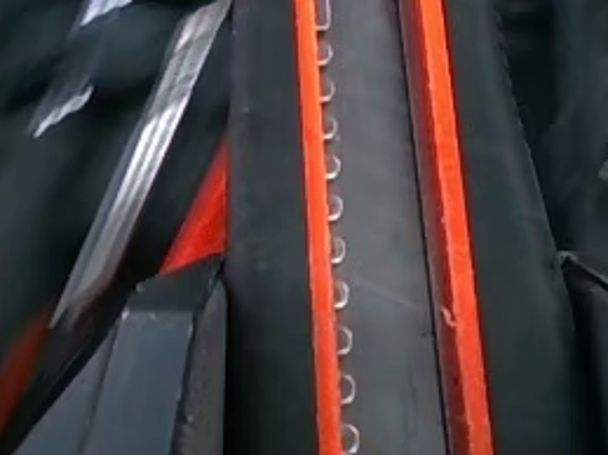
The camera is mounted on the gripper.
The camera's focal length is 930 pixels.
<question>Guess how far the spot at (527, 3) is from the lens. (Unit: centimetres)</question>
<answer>About 20.2 cm.</answer>
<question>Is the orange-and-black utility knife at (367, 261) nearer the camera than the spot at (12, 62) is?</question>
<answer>Yes</answer>
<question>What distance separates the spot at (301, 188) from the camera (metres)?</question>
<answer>I'd estimate 0.094 m.</answer>
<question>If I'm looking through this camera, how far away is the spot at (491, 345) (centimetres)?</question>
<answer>It's 8.3 cm away.</answer>
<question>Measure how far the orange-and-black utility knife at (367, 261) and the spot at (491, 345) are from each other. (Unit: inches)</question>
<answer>I'd say 0.6 in.</answer>
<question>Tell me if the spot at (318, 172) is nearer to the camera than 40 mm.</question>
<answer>No</answer>
